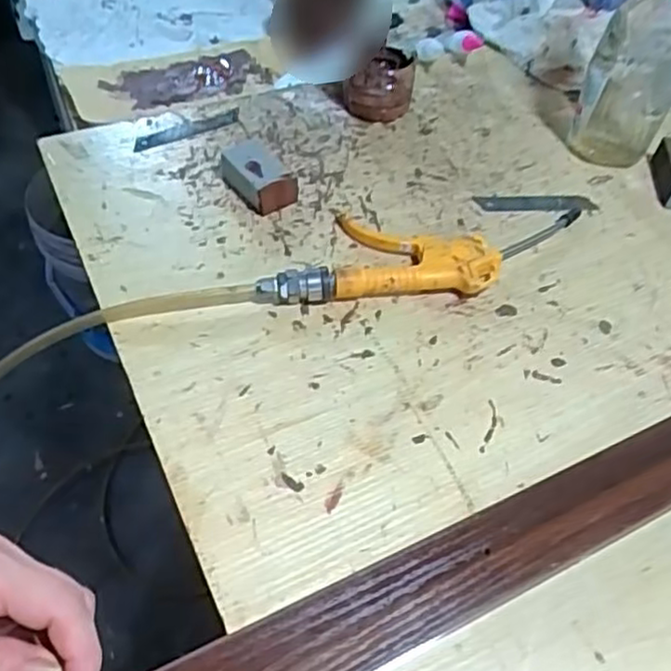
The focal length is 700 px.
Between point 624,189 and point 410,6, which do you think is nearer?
point 624,189

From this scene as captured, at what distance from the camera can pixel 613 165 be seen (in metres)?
0.616

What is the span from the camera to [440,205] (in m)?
0.564

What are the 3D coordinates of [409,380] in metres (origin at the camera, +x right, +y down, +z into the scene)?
(0.048, 0.029, 0.452)

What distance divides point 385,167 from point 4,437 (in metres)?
1.120

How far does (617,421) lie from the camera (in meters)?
0.440

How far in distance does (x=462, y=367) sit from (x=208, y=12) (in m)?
0.490

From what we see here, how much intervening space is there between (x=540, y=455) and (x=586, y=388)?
0.065 m

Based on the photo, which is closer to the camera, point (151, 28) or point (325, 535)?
point (325, 535)

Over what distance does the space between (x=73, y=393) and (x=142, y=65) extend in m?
1.008

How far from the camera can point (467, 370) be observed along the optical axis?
1.515 ft

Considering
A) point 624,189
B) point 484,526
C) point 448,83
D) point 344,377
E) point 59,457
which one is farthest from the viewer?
point 59,457

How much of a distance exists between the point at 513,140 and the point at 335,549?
40.9 centimetres

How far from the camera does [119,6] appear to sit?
73.6 cm

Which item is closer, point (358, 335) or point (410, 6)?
point (358, 335)

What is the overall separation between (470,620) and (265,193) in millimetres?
331

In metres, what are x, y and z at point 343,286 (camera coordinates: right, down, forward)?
(0.005, -0.033, 0.479)

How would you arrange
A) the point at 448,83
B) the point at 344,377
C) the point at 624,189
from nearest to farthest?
the point at 344,377 → the point at 624,189 → the point at 448,83

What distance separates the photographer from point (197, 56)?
69.3 cm

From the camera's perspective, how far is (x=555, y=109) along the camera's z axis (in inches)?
25.99

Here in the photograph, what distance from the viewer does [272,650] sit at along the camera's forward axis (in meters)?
0.330

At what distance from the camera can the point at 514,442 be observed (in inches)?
16.87

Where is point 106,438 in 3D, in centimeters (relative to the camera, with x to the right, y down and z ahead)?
(-45.8, 20.5, 140.2)
